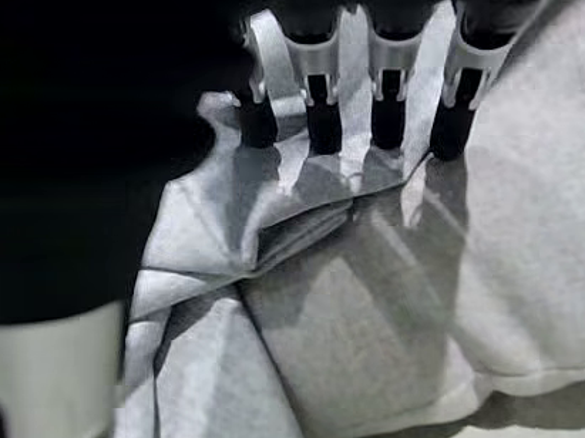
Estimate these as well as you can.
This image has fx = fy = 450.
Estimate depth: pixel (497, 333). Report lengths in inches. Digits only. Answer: 6.8
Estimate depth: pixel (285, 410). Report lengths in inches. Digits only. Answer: 7.3
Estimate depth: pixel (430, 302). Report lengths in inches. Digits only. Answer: 7.1
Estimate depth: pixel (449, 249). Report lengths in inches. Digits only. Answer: 6.9
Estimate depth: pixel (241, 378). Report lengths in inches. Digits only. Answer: 7.1
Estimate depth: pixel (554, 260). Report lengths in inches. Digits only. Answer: 6.2
